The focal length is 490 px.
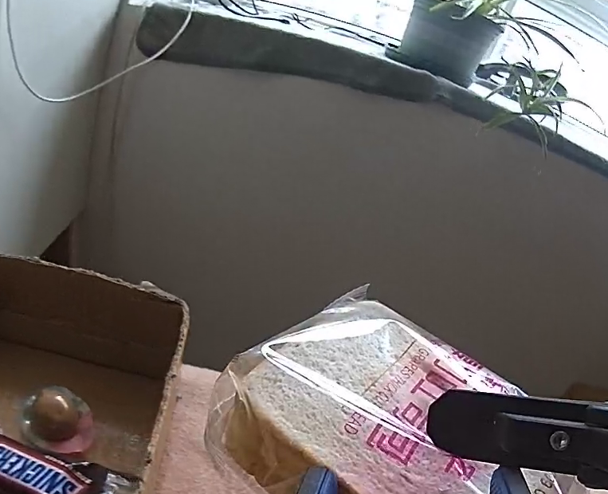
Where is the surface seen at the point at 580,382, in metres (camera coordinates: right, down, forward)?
(0.574, 0.271, 0.876)

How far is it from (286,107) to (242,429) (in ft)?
1.939

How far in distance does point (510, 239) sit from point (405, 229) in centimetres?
17.2

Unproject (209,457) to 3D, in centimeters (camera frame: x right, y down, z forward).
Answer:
(-5.9, 11.6, 26.0)

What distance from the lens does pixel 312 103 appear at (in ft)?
2.161

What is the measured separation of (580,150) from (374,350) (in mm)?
668

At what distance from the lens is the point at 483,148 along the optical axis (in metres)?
0.670

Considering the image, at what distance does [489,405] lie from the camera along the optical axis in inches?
4.53

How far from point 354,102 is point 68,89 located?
38.1 centimetres

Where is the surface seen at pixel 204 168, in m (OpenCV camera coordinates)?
(-0.148, -0.117, 0.706)

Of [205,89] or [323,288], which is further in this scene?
[323,288]

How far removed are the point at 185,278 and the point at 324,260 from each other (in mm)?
229

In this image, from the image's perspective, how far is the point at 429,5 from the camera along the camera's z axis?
0.654 m

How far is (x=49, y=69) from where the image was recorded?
19.27 inches

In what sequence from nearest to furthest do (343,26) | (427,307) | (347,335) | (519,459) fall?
(519,459) < (347,335) < (427,307) < (343,26)

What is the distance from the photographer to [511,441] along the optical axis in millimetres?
106

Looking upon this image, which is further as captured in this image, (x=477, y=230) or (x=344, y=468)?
(x=477, y=230)

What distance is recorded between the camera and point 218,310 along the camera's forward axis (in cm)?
80.9

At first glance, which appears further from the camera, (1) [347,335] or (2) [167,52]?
(2) [167,52]

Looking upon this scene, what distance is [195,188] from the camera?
71.9 centimetres

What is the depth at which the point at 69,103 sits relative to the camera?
1.895 ft

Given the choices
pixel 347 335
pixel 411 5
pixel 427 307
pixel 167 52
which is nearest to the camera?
pixel 347 335

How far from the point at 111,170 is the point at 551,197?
67.6 centimetres
